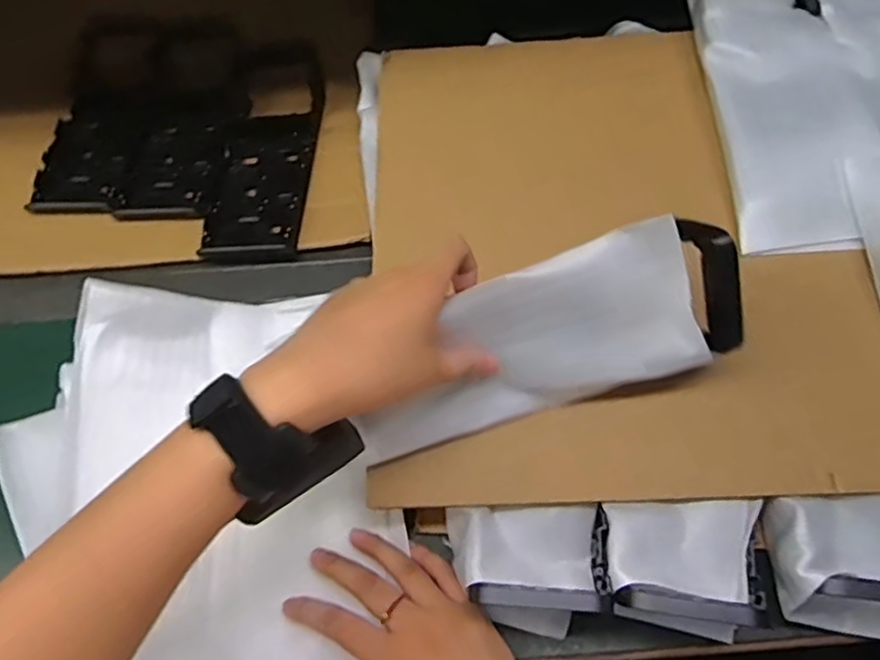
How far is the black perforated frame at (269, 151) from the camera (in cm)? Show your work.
Edges: (288, 42), (246, 262)
Real size ≈ 19.4 cm
Size in the image = √((288 − 246)² + (262 − 42)²) = 224 px
Focal length ≈ 660 px
Distance = focal length × real size / size in the image = 660 × 19.4 / 224 = 57.2 cm
